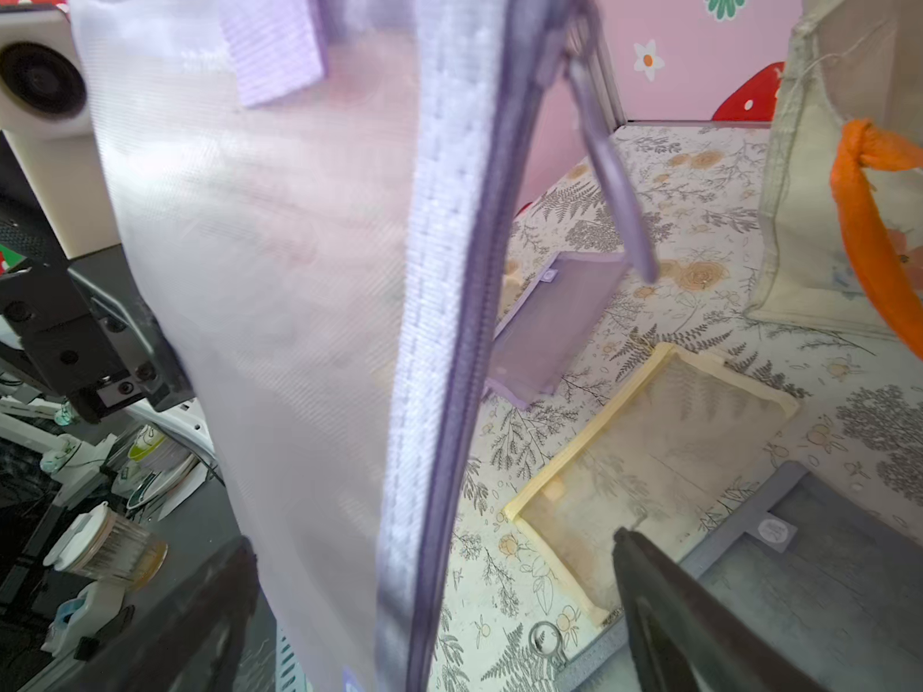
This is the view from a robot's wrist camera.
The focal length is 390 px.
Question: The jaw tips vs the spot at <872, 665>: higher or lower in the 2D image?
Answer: higher

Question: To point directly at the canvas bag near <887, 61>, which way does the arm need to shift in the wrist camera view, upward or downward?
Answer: up

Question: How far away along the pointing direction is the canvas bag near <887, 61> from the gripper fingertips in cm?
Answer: 21

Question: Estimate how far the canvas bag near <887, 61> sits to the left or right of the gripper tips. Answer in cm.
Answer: right by 27

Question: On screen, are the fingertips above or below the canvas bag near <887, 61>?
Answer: below

